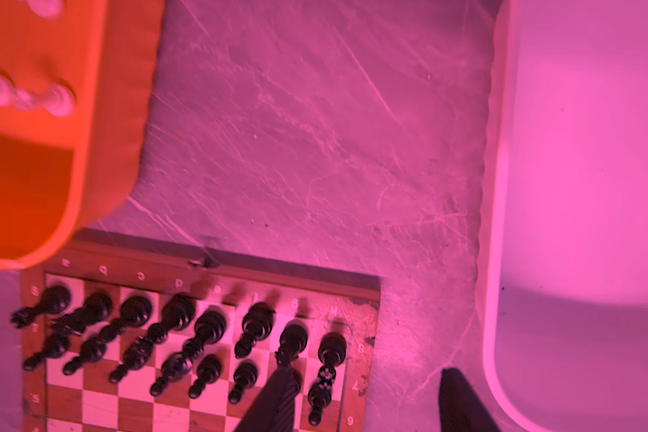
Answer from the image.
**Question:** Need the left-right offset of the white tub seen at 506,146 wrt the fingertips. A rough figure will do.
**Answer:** Close to 6 centimetres to the right.

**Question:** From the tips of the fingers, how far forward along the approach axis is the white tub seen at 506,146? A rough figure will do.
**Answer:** That'd be 9 centimetres.

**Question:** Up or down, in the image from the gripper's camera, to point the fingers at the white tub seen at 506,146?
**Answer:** It has to go up to point at the white tub seen at 506,146.

